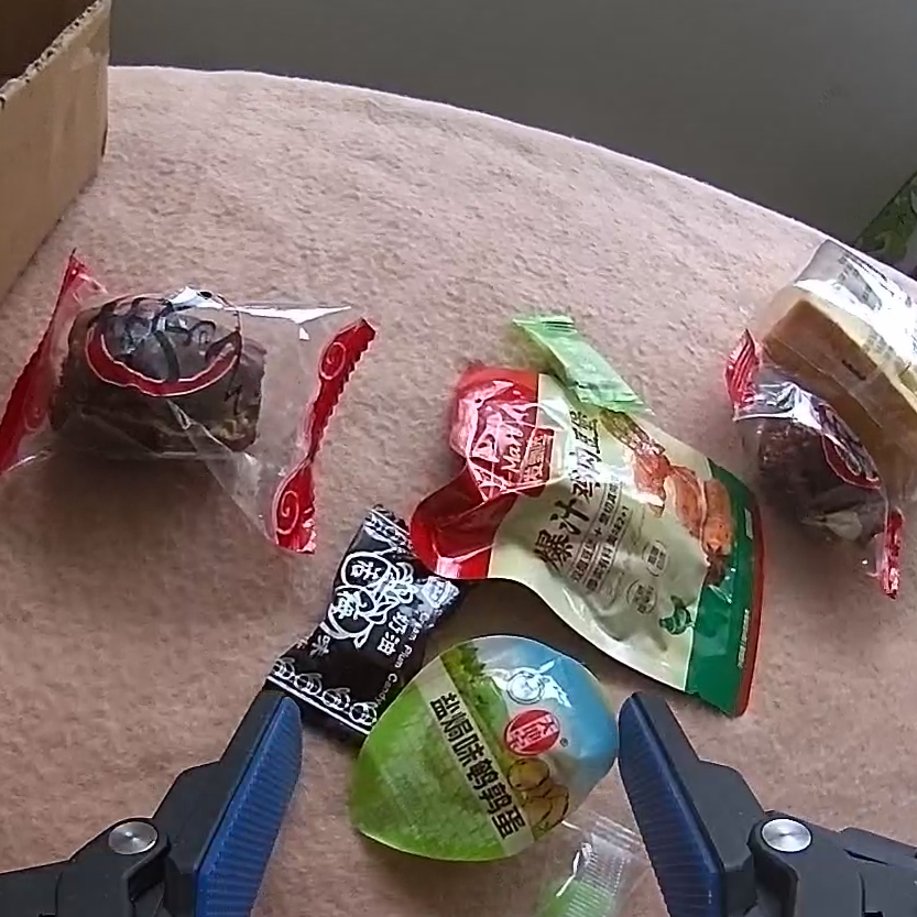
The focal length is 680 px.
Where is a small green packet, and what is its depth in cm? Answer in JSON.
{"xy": [580, 366], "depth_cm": 17.9}
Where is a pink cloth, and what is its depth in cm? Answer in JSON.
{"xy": [61, 634], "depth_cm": 11.3}
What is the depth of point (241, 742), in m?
0.098
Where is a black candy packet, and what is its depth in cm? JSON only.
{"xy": [348, 669], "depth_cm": 12.5}
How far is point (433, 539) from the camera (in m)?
0.143
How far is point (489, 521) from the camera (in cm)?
14.8
